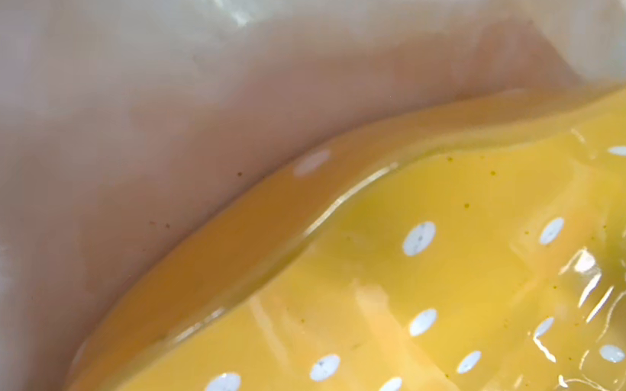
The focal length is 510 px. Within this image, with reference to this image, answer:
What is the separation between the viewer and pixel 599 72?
0.427 feet

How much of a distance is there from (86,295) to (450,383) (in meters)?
0.10

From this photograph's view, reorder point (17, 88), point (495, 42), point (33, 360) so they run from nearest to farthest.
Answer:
1. point (17, 88)
2. point (33, 360)
3. point (495, 42)

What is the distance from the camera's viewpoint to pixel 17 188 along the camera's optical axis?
0.227ft

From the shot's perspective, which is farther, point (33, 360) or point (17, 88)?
point (33, 360)

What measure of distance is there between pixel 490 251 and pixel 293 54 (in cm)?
6.9

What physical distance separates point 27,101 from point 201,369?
56mm

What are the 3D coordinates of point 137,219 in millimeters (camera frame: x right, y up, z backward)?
(-30, -4, -82)

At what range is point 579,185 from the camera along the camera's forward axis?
127mm

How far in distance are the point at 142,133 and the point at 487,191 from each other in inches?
2.82

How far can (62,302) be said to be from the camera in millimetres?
82

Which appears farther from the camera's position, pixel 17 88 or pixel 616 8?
pixel 616 8

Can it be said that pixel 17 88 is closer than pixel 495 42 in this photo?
Yes

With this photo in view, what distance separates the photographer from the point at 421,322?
0.13 meters

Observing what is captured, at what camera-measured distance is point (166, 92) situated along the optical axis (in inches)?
2.95

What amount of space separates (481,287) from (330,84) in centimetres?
6.8

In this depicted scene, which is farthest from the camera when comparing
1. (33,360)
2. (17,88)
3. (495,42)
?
(495,42)

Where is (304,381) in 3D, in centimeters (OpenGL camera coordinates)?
(-0.3, -3.9, -11.5)

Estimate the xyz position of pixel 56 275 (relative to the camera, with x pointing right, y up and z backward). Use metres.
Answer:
(-0.043, -0.013, -0.079)

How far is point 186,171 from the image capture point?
0.273ft

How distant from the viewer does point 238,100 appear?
0.269 ft

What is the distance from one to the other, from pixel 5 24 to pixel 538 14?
0.314 feet

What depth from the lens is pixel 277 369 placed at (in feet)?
0.35
